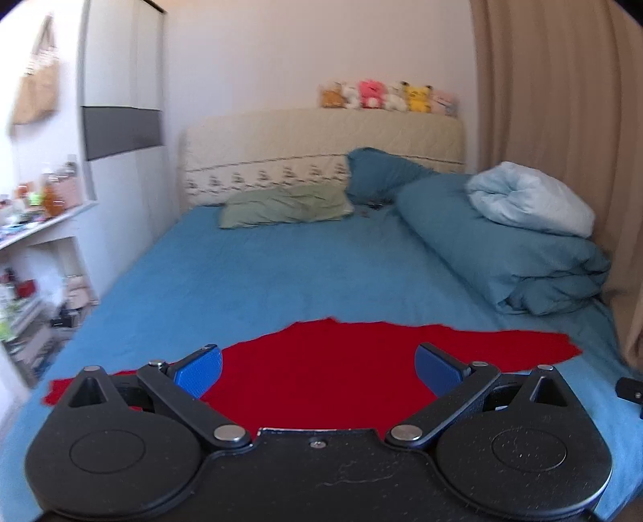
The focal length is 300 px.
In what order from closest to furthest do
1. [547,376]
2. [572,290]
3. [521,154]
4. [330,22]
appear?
[547,376] → [572,290] → [521,154] → [330,22]

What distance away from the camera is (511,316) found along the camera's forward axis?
2.137 ft

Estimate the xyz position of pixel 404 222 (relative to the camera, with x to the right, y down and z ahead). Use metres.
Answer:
(0.383, -0.262, 1.333)

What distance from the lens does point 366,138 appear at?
159.4 centimetres

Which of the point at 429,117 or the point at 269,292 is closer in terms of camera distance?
the point at 269,292

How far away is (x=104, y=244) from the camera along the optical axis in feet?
3.389

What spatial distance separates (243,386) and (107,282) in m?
0.952

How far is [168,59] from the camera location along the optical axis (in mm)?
1302

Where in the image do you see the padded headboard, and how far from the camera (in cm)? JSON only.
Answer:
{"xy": [322, 148], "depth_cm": 160.0}

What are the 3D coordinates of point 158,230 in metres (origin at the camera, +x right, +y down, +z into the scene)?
(-0.922, -0.274, 1.505)

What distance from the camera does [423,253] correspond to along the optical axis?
1027mm

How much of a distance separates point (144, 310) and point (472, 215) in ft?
3.411

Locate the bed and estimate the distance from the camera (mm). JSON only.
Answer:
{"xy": [281, 274], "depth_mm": 955}

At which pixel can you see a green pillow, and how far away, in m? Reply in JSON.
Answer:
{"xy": [285, 204], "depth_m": 1.420}

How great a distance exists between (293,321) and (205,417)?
666 mm

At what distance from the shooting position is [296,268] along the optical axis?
995 mm

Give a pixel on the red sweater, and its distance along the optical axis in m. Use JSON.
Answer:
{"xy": [322, 373], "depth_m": 0.552}

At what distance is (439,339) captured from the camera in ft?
2.027

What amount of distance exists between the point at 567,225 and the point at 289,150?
4.683ft

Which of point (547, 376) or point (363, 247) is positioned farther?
point (363, 247)

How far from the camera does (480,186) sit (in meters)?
0.844
